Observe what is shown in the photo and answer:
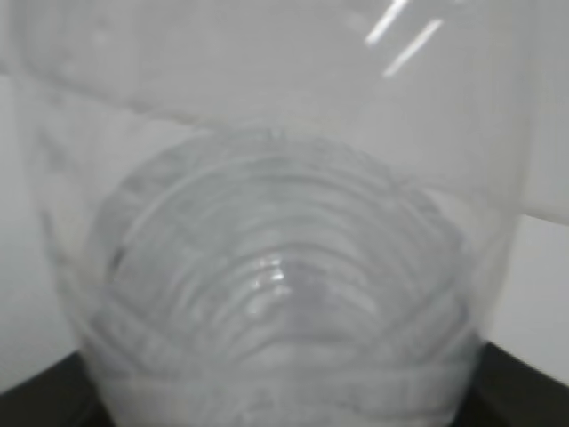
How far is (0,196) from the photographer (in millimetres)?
359

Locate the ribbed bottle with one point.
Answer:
[276, 268]

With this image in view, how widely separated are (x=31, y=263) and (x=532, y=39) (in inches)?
17.15

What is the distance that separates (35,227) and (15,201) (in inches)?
1.41

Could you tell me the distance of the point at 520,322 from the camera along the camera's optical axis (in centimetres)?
34.6

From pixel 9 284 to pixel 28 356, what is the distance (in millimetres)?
61

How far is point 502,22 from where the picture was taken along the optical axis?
0.371 meters

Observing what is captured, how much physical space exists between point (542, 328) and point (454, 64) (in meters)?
0.229

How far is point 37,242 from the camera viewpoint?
1.089ft

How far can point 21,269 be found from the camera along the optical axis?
312 mm

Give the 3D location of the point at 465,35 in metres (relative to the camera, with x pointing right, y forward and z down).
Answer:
(0.153, 0.377, -0.139)

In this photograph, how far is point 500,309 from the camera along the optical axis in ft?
1.157

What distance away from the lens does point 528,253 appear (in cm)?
40.6

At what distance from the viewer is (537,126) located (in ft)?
1.345

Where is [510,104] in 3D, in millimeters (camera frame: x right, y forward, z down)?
(203, 399, -84)
